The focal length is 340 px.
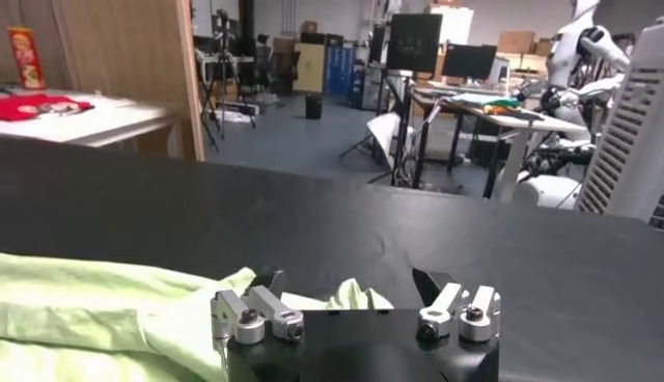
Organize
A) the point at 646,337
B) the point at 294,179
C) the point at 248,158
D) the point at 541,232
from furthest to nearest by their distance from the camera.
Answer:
1. the point at 248,158
2. the point at 294,179
3. the point at 541,232
4. the point at 646,337

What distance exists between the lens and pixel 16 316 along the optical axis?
0.27m

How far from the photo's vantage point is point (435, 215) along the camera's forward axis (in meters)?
0.51

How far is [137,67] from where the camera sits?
1.41 m

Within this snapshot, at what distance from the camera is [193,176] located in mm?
580

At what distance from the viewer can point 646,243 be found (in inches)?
18.91

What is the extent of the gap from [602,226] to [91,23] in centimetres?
174.1

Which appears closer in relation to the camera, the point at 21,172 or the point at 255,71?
the point at 21,172

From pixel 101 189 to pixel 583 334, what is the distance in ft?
2.07

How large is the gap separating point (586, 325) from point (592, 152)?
3.980ft

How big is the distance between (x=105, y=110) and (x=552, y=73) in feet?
8.56

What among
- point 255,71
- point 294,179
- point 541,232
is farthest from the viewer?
point 255,71

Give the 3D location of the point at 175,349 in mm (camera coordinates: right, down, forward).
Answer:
(-112, 108, 241)

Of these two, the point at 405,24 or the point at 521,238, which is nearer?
the point at 521,238

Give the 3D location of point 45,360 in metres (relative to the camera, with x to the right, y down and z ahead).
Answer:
(-0.206, 0.116, 0.241)

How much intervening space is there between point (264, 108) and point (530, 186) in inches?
169.74

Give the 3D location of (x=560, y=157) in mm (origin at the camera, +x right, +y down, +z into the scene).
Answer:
(867, -151, 1297)

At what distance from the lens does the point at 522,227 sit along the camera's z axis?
496 mm

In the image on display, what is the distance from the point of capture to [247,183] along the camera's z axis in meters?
0.57

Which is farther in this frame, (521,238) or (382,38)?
(382,38)

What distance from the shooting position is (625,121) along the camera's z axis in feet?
3.38

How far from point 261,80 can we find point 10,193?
19.595 feet

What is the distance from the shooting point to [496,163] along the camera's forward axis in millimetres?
2166
